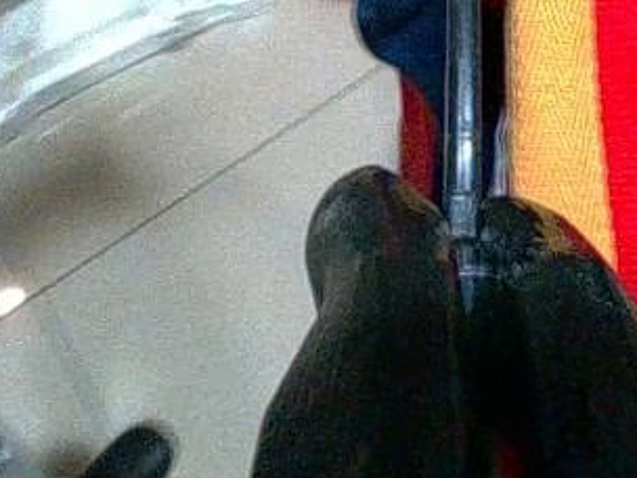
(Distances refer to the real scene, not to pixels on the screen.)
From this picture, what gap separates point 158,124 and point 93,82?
0.112 m

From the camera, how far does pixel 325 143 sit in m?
0.901

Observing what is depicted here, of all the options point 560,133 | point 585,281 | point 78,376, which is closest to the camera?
point 585,281

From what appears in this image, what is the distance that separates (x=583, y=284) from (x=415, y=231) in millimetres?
18

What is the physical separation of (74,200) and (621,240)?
2.934 ft

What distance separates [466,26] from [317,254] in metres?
0.036

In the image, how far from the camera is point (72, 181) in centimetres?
96.1

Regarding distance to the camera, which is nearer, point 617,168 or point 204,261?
point 617,168

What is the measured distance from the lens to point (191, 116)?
95.8 cm

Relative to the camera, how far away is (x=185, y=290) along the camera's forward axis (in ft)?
2.874

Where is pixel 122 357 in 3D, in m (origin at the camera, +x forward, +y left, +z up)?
(0.864, 0.190, -0.113)

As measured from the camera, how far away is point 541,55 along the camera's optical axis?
111mm

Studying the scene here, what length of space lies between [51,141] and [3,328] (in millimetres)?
218

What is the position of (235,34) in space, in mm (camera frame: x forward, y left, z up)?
(990, 97, 242)

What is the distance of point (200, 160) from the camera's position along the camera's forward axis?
0.933 metres

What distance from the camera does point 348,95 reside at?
0.917 m

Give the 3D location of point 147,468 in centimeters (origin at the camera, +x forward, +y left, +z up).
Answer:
(77.8, 14.7, -19.7)

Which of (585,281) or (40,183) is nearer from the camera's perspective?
(585,281)

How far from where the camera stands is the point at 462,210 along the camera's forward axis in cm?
9.6

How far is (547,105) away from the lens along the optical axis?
0.111 m

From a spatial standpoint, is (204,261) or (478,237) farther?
(204,261)

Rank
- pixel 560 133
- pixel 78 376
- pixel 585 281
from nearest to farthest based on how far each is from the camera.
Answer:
pixel 585 281
pixel 560 133
pixel 78 376

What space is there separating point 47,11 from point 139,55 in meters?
0.126
